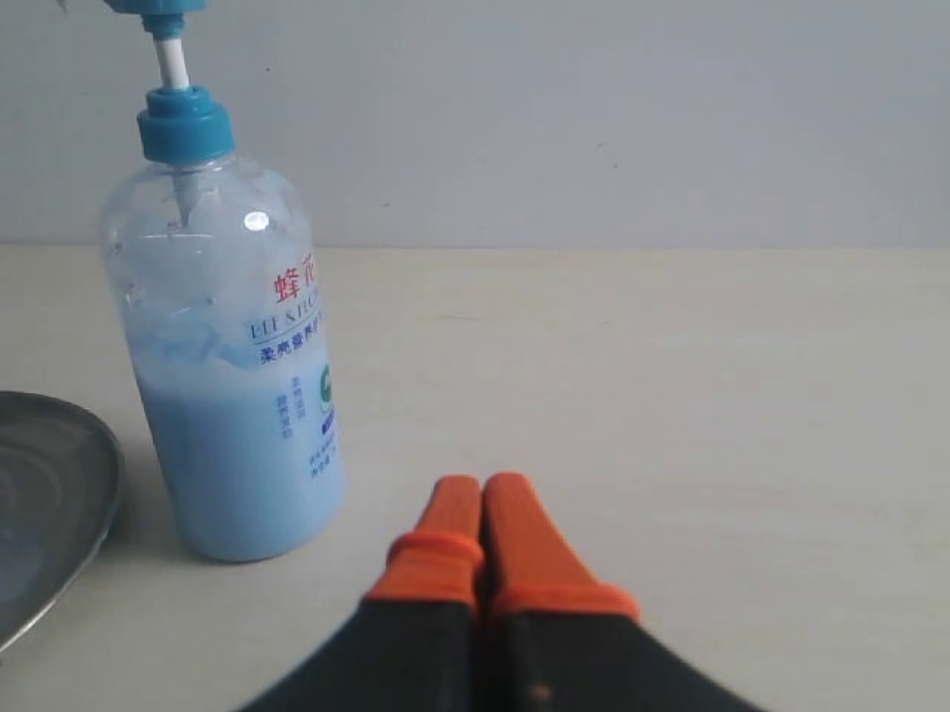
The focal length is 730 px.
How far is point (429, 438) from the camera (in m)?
0.45
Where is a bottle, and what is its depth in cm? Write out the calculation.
Pixel: (210, 260)
Endpoints: (113, 292), (313, 257)
Apparent size = sqrt((313 - 113)^2 + (292 - 257)^2) = 203 px
Real size: about 8.4 cm
Distance = focal length * real size / apparent size = 730 * 8.4 / 203 = 30.2 cm
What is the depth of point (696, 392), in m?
0.49
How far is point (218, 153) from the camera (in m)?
0.30
